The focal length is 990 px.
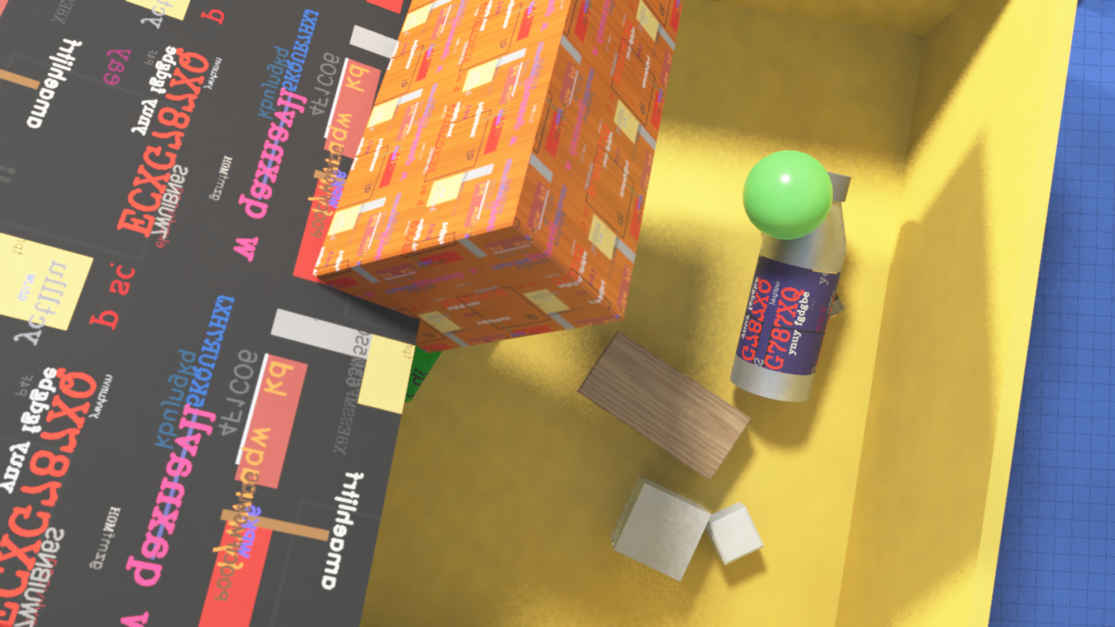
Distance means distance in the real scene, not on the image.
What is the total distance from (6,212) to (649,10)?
0.809 ft

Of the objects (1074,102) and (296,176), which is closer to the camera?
(296,176)

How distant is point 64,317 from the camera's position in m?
0.328

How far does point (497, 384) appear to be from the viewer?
22.19 inches

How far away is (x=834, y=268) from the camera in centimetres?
51.0

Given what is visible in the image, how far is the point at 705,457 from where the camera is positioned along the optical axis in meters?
0.531

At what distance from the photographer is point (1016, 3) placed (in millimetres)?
448

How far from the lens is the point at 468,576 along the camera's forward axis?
21.95 inches

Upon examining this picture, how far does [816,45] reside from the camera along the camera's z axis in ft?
1.884

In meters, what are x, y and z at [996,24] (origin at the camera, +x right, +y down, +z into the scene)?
(0.207, -0.136, 0.468)

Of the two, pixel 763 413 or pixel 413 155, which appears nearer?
pixel 413 155

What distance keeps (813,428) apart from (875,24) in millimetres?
234

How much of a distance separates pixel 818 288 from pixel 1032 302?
0.408 ft

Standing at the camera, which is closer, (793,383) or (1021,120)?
(1021,120)

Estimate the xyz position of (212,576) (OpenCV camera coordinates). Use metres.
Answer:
(-0.110, 0.084, 0.316)

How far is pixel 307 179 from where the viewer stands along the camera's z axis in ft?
1.253

